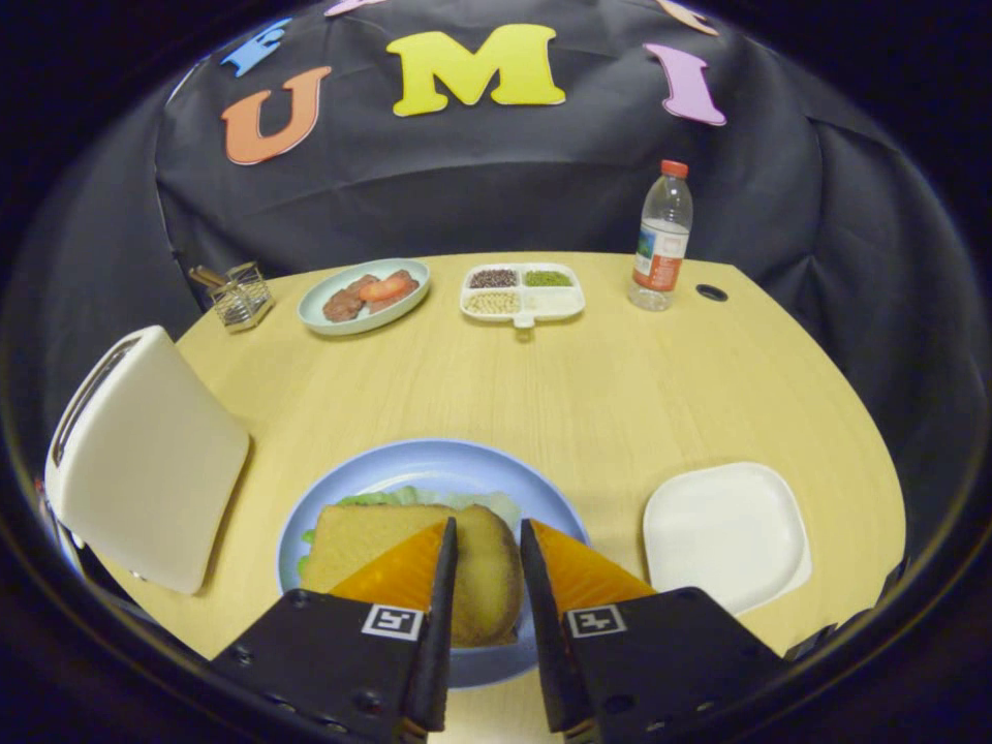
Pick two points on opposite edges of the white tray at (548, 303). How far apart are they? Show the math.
Real size ≈ 16.2 cm
Edges: (460, 295), (583, 295)
Apparent size = 583 - 460 = 123 px
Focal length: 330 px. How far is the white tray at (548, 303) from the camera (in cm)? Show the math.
Depth = focal length · real size / apparent size = 330 · 16.2 / 123 = 43.5 cm
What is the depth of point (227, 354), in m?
0.395
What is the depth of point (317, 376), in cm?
34.3
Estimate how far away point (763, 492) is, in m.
0.195
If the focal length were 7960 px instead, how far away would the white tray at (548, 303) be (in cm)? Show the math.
Depth = focal length · real size / apparent size = 7960 · 16.2 / 123 = 1048.4 cm
